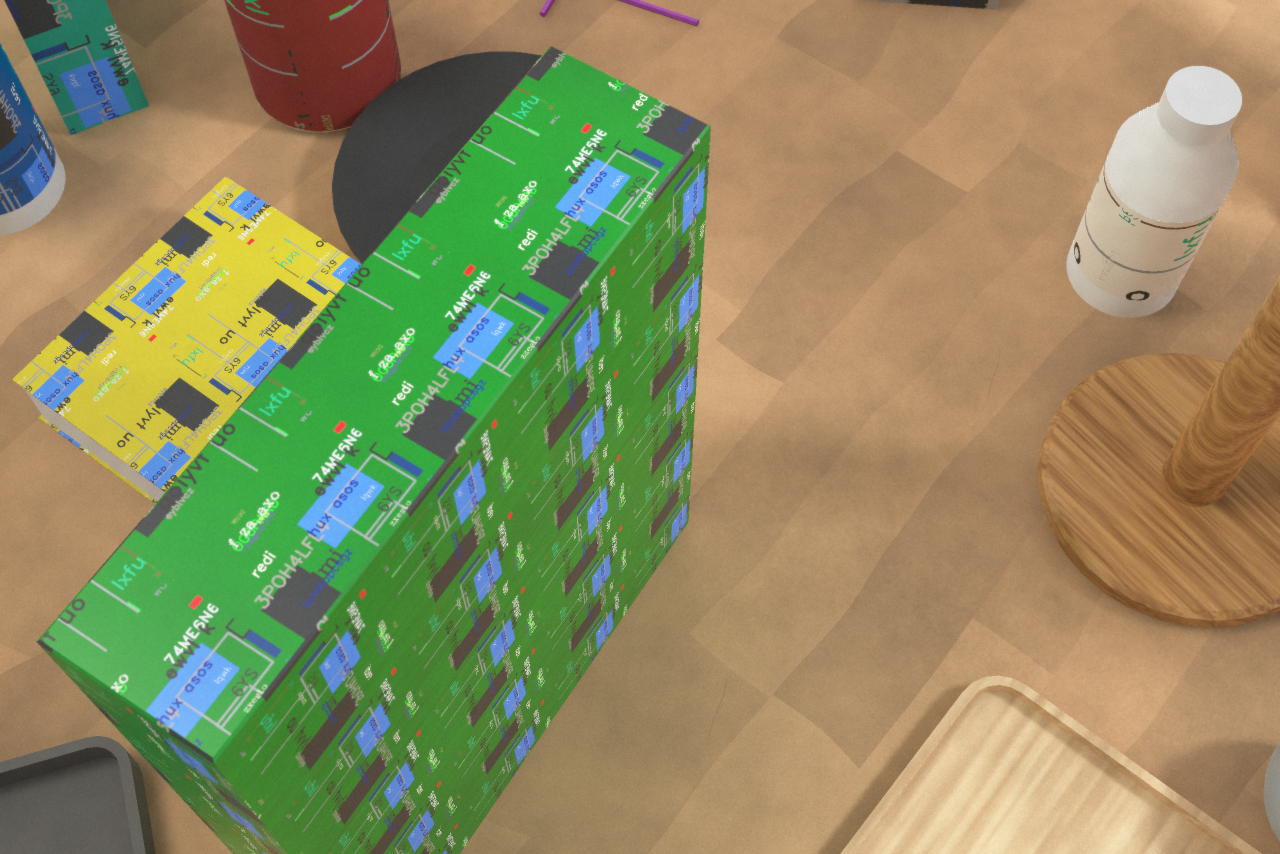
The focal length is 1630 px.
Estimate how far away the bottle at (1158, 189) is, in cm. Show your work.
Actual size ≈ 5.1 cm
Endpoints: (1105, 163), (1214, 218)
Size in the image = √((1214 − 1105)² + (218 − 163)²) = 122 px
Depth = focal length × actual size ÷ size in the image = 1630 × 5.1 ÷ 122 = 68.1 cm
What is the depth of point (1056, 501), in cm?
69.1
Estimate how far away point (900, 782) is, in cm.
63.9
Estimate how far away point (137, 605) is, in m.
0.40
